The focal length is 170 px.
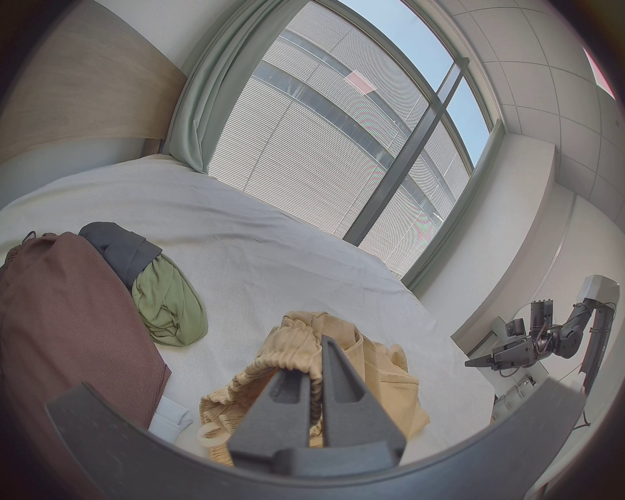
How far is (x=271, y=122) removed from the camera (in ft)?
2.983

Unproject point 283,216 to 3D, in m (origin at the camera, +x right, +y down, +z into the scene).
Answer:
(-0.175, -0.205, 1.003)

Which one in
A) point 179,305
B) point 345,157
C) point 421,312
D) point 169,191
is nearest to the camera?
point 179,305

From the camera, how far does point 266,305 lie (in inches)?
13.08

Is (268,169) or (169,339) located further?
(268,169)

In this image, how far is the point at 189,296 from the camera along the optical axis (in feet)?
0.710

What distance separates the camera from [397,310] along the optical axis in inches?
27.91

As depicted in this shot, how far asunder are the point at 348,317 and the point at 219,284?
344mm

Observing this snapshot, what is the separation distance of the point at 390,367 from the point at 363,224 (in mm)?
1335

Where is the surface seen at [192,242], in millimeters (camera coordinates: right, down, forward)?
(-282, -20, 347)

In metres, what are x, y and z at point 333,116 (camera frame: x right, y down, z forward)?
(0.153, -0.963, 1.004)

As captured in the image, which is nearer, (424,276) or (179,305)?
(179,305)

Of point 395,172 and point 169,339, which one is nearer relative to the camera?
point 169,339

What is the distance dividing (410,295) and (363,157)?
3.725 ft

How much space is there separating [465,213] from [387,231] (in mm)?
1126

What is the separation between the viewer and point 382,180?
138.3cm

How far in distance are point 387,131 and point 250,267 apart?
1525 millimetres

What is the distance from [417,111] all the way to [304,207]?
1430 mm

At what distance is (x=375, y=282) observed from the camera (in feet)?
2.865

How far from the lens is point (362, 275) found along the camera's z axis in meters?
0.857

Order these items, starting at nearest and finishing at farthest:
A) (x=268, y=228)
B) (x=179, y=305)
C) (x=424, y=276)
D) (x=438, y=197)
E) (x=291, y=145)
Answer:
(x=179, y=305) < (x=268, y=228) < (x=291, y=145) < (x=438, y=197) < (x=424, y=276)

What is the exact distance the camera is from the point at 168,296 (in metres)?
0.186

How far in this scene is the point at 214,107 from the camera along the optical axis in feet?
2.185
